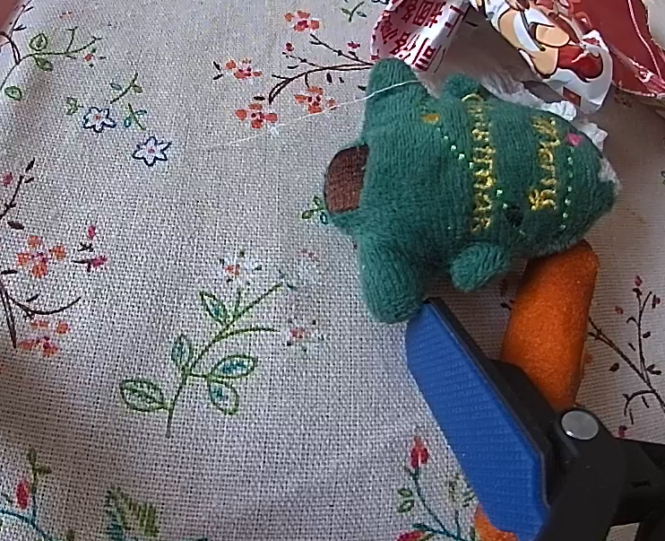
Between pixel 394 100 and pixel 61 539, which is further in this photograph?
pixel 394 100

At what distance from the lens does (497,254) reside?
4.44 inches

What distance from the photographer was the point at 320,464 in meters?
0.11

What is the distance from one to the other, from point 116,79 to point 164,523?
0.373ft

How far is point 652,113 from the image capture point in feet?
0.59

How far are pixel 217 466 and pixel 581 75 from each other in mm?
112

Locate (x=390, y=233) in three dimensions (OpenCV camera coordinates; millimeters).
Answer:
(12, -7, 114)

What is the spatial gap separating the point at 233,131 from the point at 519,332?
0.281 ft

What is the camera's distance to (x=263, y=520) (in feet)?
0.33

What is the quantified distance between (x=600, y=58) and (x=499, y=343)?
0.223 ft

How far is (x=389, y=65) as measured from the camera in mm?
131

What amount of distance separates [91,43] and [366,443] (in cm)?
13.0

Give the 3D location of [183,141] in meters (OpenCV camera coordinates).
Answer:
(-0.037, -0.032, 0.134)

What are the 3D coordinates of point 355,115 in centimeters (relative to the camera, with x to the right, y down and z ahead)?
(0.7, -4.2, 15.0)

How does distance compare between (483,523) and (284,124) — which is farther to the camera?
(284,124)

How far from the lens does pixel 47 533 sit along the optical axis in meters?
0.09

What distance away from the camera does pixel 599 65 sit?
0.369 ft

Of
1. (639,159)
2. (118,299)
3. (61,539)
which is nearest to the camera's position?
(61,539)

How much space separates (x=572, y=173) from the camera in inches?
4.40

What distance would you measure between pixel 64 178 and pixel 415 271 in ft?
0.28

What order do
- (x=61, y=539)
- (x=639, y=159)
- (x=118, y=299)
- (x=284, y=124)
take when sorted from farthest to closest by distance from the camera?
(x=639, y=159) → (x=284, y=124) → (x=118, y=299) → (x=61, y=539)

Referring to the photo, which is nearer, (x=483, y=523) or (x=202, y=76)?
(x=483, y=523)

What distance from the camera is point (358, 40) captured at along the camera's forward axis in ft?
0.54
